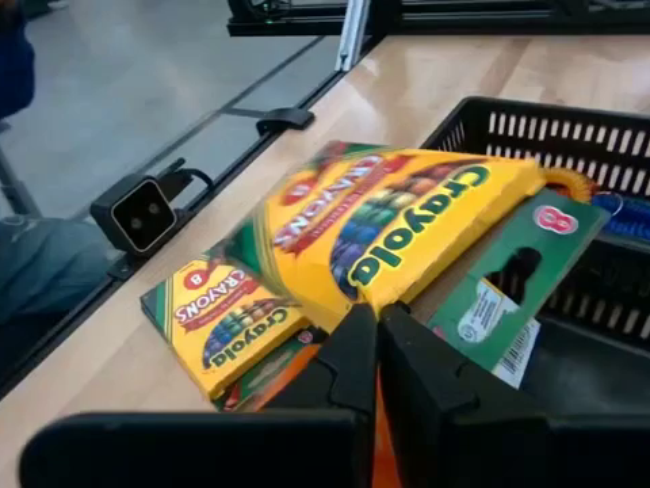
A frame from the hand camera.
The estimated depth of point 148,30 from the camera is 4.101 m.
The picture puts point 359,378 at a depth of 0.067 m.
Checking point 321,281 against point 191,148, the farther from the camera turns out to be point 191,148.
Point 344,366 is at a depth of 0.071 m.
